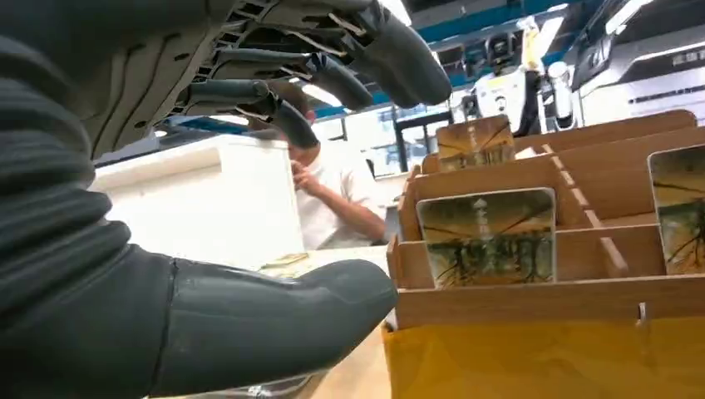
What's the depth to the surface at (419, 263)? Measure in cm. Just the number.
19.3

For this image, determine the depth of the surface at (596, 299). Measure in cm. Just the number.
14.0

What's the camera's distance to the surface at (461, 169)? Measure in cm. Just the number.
26.9

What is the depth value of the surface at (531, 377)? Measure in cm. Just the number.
15.0

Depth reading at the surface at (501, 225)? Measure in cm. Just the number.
14.8

